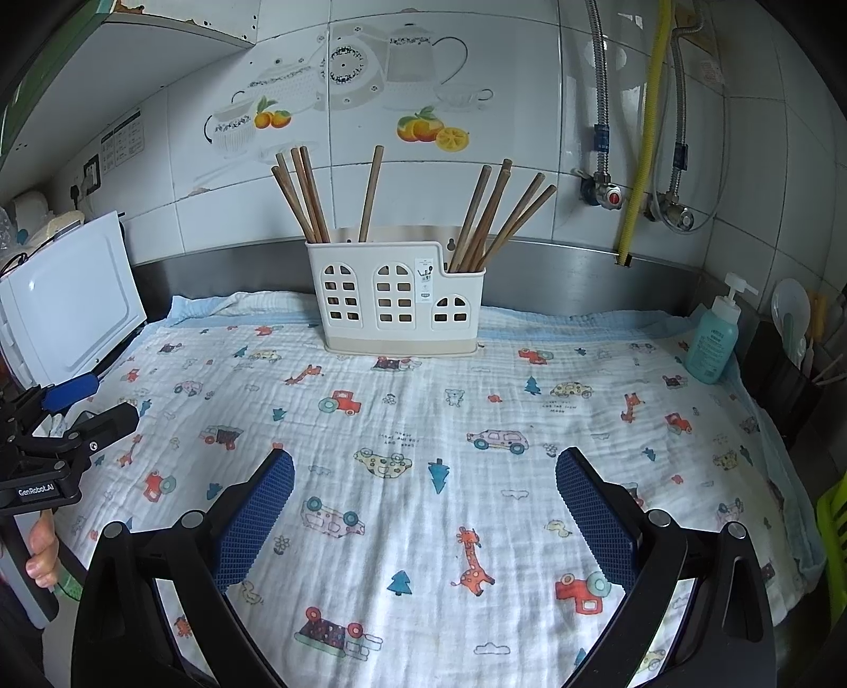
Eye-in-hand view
The span of the cream plastic utensil holder from edge to edge is 18.7 centimeters.
The range from the camera to the cream plastic utensil holder is 34.4 centimeters.
